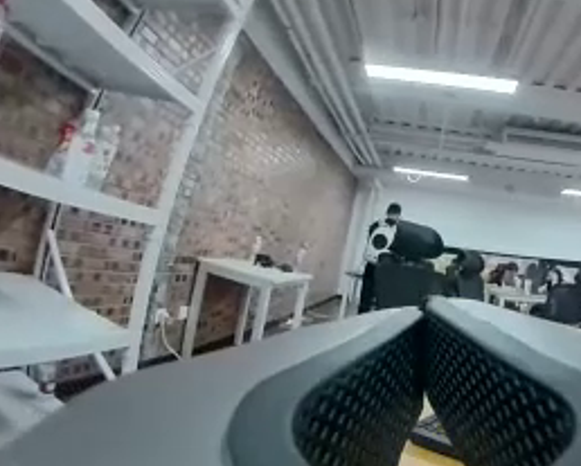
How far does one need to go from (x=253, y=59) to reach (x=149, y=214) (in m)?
1.67

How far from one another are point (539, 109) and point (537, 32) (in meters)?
0.88

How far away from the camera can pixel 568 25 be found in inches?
59.48

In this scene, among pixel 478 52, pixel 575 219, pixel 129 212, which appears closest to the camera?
pixel 129 212

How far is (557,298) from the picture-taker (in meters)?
2.73

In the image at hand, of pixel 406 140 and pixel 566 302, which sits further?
pixel 406 140

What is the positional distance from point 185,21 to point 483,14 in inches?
77.86

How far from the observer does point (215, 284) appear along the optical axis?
2.59 m

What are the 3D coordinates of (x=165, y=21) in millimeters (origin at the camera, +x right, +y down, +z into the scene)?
(-704, -1007, 1581)

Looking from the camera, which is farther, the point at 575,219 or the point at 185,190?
the point at 575,219

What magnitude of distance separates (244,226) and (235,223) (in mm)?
120

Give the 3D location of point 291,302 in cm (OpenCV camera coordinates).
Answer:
(-0.1, 76.7, 395.4)

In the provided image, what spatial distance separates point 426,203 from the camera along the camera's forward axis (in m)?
4.20

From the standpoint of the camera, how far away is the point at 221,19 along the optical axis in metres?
1.89

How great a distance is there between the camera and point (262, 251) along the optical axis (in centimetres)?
318.7

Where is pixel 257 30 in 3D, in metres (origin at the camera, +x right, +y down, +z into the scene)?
(-0.313, -1.392, 2.214)

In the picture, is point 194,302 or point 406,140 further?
point 406,140

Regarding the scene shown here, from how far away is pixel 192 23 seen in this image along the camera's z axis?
5.681 ft

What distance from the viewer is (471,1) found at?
1.72 meters

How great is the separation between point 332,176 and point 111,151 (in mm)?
3465

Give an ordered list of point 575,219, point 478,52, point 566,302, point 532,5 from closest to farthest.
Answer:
point 532,5
point 478,52
point 566,302
point 575,219

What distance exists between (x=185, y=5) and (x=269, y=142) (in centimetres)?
166.3

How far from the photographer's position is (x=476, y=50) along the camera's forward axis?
221.5 cm
